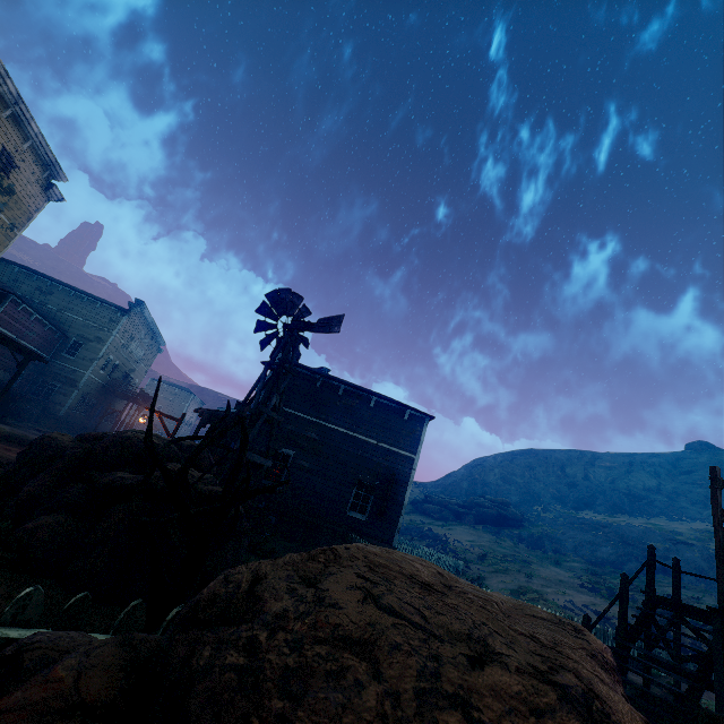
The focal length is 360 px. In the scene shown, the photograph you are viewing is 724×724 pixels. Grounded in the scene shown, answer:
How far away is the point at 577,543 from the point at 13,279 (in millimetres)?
63649

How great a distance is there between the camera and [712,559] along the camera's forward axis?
35656 mm

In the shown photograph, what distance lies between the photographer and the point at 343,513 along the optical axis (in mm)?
15812

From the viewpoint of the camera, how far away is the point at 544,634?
1.21 metres

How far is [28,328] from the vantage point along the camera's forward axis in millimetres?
25672

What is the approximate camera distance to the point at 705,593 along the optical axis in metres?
30.9

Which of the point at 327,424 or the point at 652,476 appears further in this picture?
the point at 652,476

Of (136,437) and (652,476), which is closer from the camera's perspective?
(136,437)

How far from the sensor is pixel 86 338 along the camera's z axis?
31.1 meters

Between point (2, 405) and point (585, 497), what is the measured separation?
7275 cm

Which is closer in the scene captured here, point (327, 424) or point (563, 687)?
point (563, 687)

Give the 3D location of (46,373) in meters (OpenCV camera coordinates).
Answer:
(-25.66, 0.97, 29.48)

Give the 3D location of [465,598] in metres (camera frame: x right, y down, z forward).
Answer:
(0.36, 0.83, 1.27)

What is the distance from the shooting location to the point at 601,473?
63.9m

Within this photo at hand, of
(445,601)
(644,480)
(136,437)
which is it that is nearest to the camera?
(445,601)

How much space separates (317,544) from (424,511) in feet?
138

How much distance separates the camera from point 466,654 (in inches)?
36.1

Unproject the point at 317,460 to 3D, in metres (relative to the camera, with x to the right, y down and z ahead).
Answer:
(-2.02, 4.47, 16.34)

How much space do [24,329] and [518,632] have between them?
34.2 meters

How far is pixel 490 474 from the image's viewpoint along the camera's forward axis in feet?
225

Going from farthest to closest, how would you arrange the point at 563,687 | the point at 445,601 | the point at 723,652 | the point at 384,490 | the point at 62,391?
the point at 62,391 → the point at 384,490 → the point at 723,652 → the point at 445,601 → the point at 563,687

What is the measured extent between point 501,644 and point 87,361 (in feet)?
124

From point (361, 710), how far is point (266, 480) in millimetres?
16218
